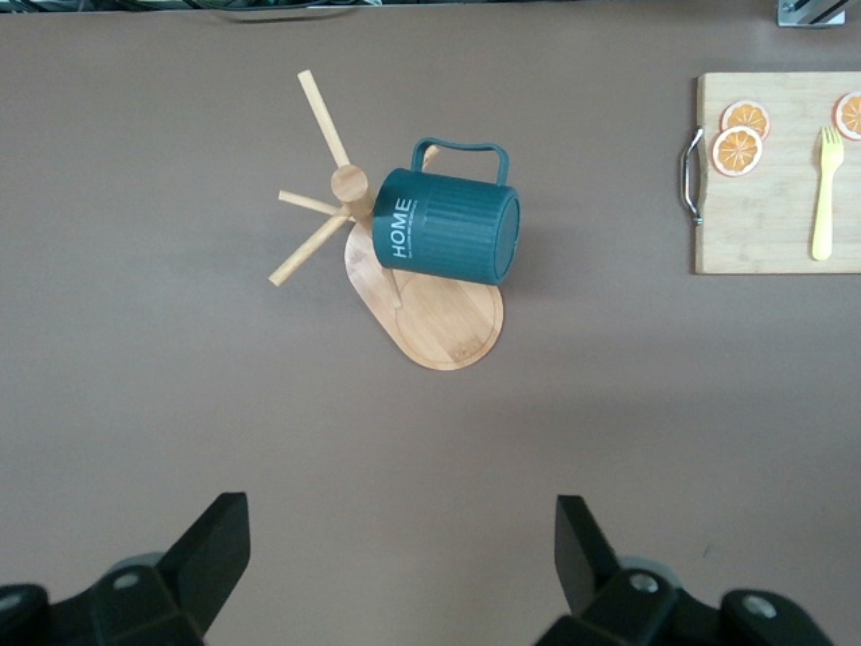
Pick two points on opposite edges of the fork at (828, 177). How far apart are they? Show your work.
True span ~ 15.8 cm
Endpoints: (822, 259), (833, 126)
Apparent span = sqrt((833 - 822)**2 + (259 - 126)**2) = 133 px
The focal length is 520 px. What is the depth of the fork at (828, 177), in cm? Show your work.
Depth = focal length * true span / apparent span = 520 * 15.8 / 133 = 61.8 cm
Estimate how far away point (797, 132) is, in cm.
61.9
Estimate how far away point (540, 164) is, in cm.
63.1
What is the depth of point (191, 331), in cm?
62.9
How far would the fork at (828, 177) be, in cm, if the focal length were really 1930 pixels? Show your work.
Depth = focal length * true span / apparent span = 1930 * 15.8 / 133 = 229.3 cm
